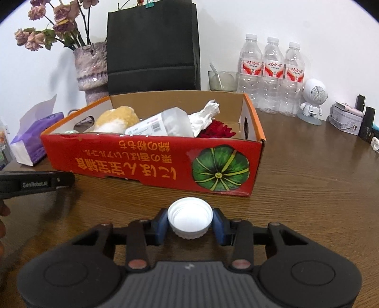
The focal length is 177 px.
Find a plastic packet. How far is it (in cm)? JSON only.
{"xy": [161, 125], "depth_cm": 20.2}
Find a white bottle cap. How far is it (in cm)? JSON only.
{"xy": [189, 219], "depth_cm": 13.5}
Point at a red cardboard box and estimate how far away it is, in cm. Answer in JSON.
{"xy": [151, 161], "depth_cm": 18.6}
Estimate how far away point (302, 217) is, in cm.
16.4
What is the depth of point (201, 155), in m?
0.168
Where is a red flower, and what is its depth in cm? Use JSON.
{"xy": [217, 132], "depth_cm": 26.0}
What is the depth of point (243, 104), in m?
0.317
